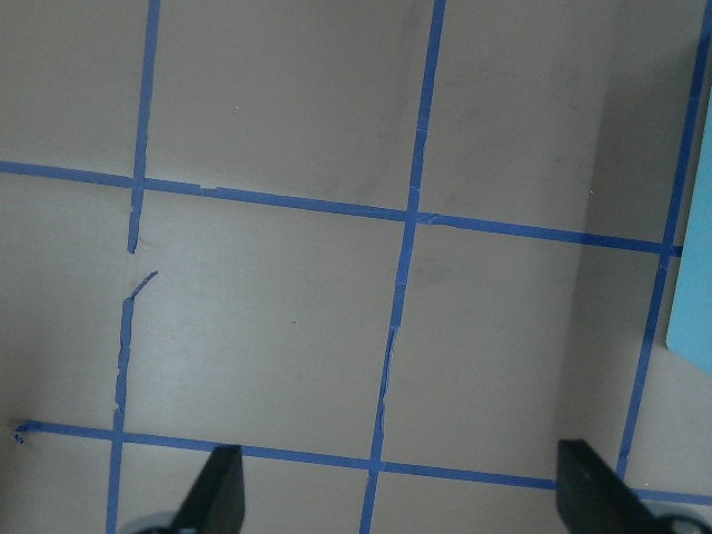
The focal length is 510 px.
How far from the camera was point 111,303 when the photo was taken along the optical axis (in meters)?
0.47

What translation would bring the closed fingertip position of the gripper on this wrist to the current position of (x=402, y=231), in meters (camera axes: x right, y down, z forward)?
(0.025, -0.089, 0.309)

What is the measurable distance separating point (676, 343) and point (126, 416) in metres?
0.52

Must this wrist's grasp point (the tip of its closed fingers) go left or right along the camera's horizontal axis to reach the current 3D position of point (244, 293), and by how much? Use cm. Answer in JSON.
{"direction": "left", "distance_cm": 12.0}

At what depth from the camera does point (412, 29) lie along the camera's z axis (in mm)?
447

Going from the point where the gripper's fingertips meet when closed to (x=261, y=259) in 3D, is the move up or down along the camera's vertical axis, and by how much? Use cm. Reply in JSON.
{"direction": "up", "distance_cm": 6.3}

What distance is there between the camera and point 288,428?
0.49 metres

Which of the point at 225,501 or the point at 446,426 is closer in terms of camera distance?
the point at 225,501

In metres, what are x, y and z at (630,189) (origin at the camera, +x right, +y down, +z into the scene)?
(0.244, -0.067, 0.468)

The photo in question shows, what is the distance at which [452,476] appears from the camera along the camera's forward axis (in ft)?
1.64

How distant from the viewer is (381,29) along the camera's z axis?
0.45 metres

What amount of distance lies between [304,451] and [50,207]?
0.32 m

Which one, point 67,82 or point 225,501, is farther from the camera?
point 67,82

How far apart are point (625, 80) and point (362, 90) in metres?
0.23

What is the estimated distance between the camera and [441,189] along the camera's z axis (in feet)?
1.52

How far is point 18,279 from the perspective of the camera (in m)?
0.47

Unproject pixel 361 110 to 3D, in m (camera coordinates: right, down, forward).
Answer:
(-0.002, -0.135, 0.455)

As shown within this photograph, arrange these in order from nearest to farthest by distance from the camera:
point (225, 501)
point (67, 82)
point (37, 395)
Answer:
1. point (225, 501)
2. point (67, 82)
3. point (37, 395)

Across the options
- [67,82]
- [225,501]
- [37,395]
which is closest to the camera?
[225,501]

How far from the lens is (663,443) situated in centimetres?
50.0

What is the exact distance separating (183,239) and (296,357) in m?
0.15

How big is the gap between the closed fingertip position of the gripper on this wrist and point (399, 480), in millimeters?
371

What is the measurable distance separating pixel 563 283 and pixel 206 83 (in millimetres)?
369

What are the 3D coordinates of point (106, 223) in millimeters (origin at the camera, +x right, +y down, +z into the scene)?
(-231, -36, 462)

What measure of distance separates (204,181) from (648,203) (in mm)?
404

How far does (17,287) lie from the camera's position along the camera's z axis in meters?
0.47
